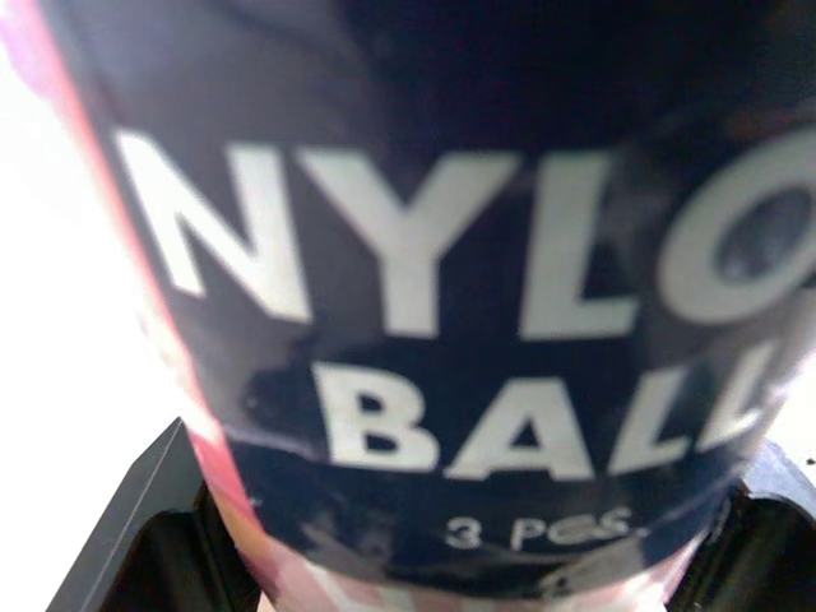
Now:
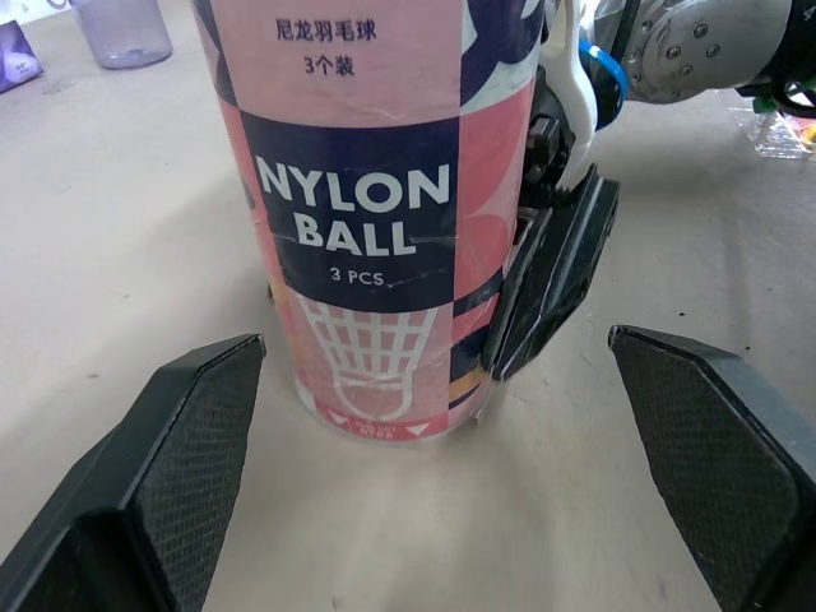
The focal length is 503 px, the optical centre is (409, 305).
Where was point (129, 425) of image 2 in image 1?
on the gripper
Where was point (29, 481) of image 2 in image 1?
out of view
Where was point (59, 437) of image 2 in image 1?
out of view
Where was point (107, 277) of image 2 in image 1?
out of view
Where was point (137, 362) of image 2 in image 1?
out of view
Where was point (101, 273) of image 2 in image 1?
out of view
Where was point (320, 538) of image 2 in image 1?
out of view
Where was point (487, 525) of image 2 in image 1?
out of view
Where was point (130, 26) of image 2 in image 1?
out of view
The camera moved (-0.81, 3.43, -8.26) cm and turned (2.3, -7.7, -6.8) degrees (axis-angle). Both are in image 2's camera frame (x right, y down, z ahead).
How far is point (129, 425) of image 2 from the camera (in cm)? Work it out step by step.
Match in image 1: it moves with the camera, so can't triangulate
Depth by eye: about 6.6 cm
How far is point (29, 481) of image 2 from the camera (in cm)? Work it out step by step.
Match in image 1: out of view, so can't triangulate
Depth by eye: about 14.4 cm
